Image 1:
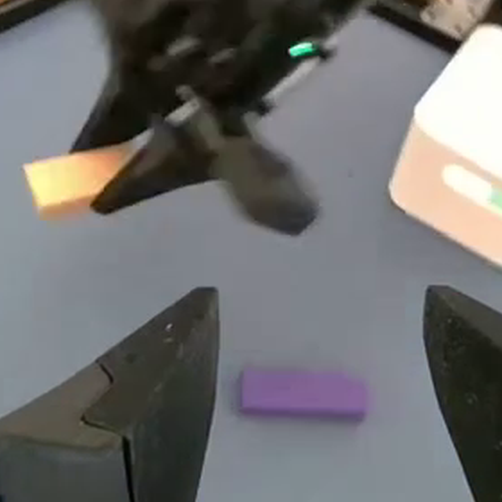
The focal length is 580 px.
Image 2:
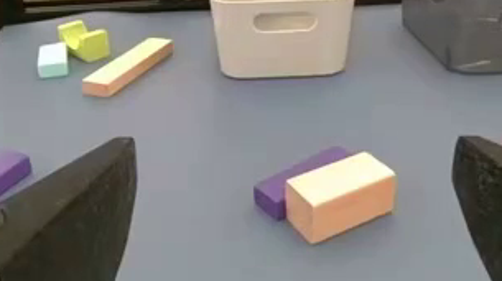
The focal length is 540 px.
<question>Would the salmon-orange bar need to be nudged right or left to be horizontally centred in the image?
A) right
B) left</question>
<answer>B</answer>
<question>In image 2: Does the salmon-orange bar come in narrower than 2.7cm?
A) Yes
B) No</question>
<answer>B</answer>
